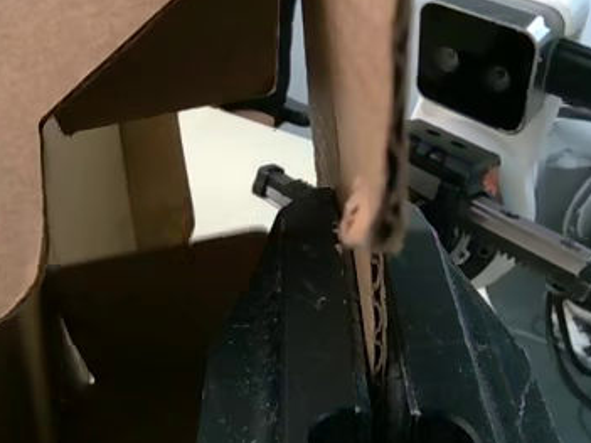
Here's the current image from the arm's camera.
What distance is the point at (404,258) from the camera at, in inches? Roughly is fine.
The depth is 3 in.
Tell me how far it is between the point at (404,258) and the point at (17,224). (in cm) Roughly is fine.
About 4 cm.
